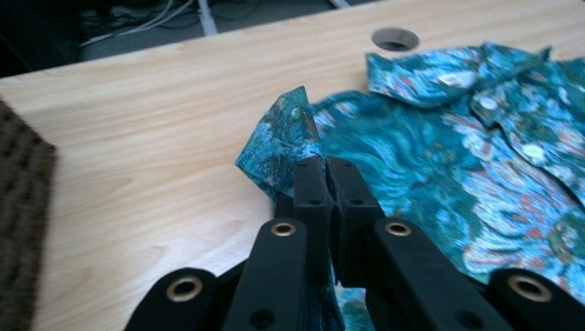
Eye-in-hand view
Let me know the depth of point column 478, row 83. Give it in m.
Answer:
0.244 m
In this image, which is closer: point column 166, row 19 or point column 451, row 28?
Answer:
point column 451, row 28
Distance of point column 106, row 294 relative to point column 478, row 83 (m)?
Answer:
0.302 m
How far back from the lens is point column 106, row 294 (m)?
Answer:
0.166 m
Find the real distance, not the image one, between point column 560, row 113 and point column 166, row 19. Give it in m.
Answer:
1.802 m
